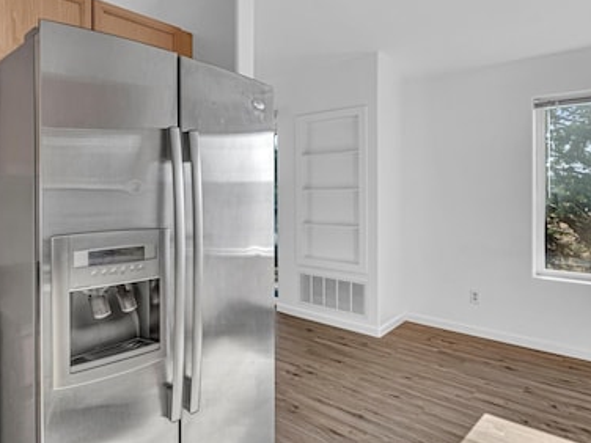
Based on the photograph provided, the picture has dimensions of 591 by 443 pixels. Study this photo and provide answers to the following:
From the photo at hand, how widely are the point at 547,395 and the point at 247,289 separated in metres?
2.51

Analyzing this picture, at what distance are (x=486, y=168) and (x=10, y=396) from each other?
407cm

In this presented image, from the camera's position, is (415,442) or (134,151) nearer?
(134,151)

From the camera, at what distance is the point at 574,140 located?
3.70 m

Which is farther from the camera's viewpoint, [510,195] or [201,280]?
[510,195]

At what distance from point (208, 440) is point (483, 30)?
3284mm

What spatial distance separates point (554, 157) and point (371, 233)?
1761 millimetres

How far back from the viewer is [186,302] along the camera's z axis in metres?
1.41

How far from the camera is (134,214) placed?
4.06ft

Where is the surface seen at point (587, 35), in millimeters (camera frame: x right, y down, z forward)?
(2252, -1463, 3209)

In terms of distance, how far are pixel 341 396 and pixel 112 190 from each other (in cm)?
229

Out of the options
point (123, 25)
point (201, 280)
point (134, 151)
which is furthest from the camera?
point (123, 25)

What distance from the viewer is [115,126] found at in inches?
45.8

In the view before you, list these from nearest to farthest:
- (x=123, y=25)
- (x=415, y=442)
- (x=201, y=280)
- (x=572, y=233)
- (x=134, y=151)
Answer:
(x=134, y=151) < (x=201, y=280) < (x=123, y=25) < (x=415, y=442) < (x=572, y=233)

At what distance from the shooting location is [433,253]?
4.43 m

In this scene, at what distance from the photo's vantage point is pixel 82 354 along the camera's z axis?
1.22 metres

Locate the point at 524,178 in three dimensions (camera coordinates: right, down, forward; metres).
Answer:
(2.08, -0.42, 3.85)

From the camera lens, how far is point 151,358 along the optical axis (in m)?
1.33

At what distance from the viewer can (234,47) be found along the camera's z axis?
6.15ft

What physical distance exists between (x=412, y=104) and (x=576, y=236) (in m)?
1.96

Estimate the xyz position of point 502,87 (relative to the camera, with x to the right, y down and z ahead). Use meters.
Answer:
(1.95, -1.30, 3.91)

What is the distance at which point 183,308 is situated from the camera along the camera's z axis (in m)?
1.36
